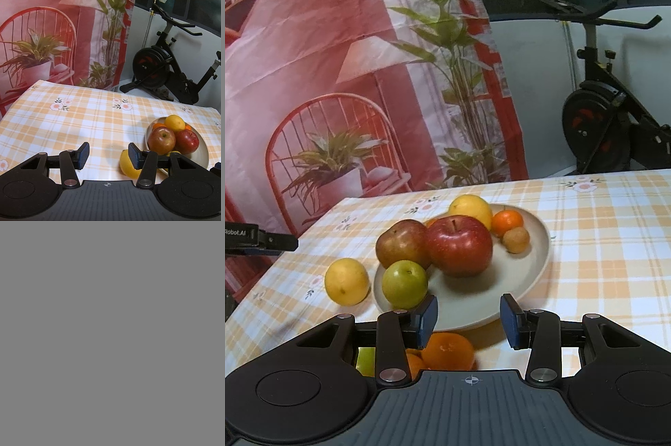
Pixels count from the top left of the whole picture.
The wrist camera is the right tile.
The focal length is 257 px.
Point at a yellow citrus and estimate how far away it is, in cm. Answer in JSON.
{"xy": [471, 208], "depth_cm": 28.4}
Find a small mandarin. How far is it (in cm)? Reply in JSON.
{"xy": [507, 223], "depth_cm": 28.1}
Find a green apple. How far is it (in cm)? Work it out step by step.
Location: (404, 284)
Edges: (381, 284), (428, 284)
Apparent size = 428 - 381 = 47 px
Real size ~ 4.4 cm
Depth = focal length * real size / apparent size = 257 * 4.4 / 47 = 24.1 cm
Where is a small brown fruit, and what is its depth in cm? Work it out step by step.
Location: (516, 240)
Edges: (504, 246), (530, 236)
Apparent size = sqrt((530 - 504)**2 + (246 - 236)**2) = 28 px
Real size ~ 3.0 cm
Depth = focal length * real size / apparent size = 257 * 3.0 / 28 = 27.5 cm
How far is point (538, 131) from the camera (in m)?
1.359
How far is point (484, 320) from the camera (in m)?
0.189
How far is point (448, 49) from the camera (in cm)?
69.6
